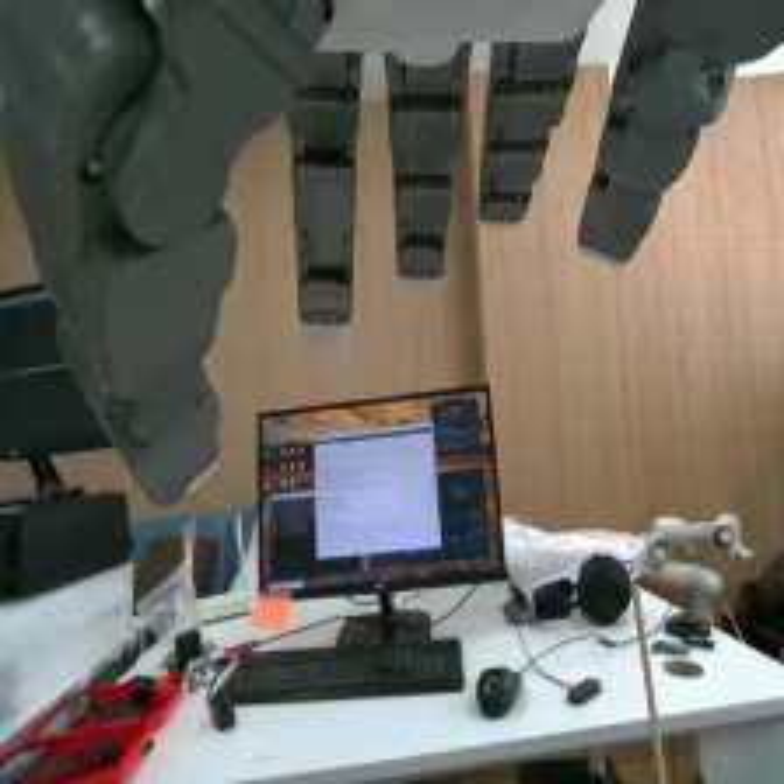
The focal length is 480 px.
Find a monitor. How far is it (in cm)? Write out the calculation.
Position in the image: (376, 498)
Edge pixels: (260, 510), (494, 488)
Apparent span = sqrt((494 - 260)**2 + (510 - 488)**2) = 235 px
True span ~ 51.4 cm
Depth = focal length * true span / apparent span = 480 * 51.4 / 235 = 105.0 cm
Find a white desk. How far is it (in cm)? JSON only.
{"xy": [575, 708], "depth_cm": 71.1}
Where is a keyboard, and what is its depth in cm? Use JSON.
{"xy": [344, 673], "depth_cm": 85.3}
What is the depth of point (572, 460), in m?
2.572
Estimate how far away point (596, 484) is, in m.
2.578
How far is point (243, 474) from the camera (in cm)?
266.8
